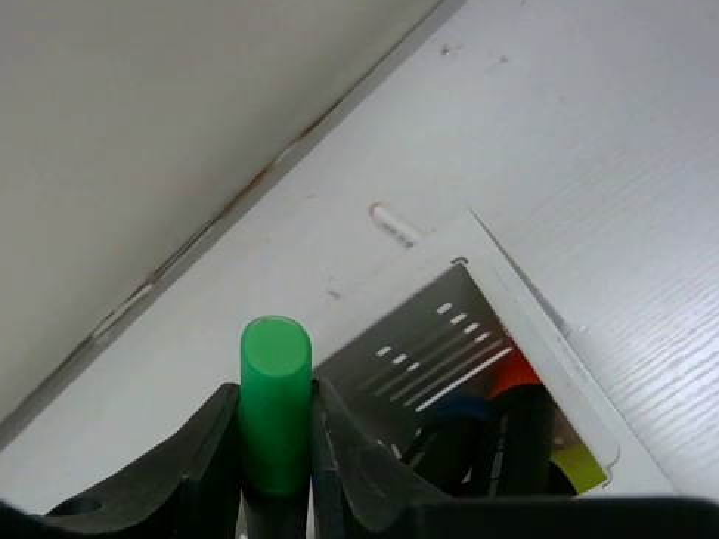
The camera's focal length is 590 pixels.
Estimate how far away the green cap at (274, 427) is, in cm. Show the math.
Real span ≈ 4.0 cm
Endpoints: (273, 495), (276, 316)
Span in the image = sqrt((276 - 273)^2 + (495 - 316)^2) = 179 px
Depth = focal length * real span / span in the image = 590 * 4.0 / 179 = 13.2 cm
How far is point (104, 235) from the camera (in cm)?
46.5
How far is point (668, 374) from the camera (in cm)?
25.0
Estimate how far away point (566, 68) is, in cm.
32.6
